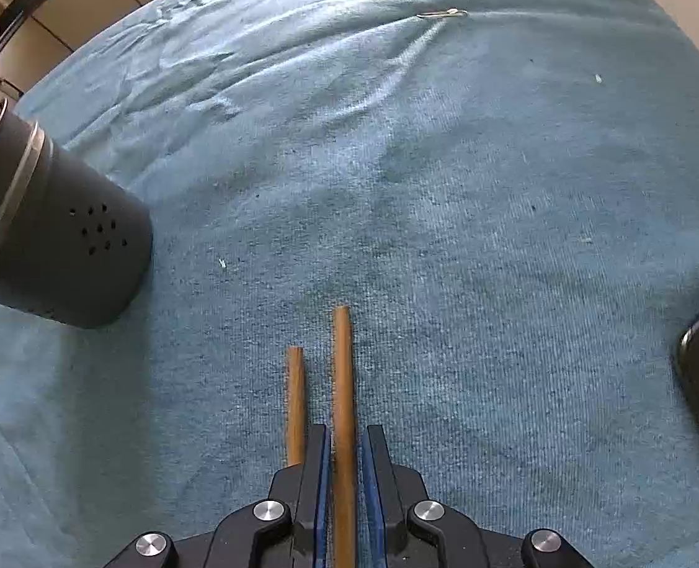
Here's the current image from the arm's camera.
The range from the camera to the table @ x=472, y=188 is 141 mm.
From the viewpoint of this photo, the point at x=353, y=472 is 119 mm away.
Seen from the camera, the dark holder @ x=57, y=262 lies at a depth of 120 mm.
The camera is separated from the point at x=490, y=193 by 139 mm.
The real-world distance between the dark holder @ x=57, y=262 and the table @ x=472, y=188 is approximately 168 mm.
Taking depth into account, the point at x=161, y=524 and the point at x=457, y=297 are 158 mm apart.
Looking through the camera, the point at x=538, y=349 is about 119 mm away.
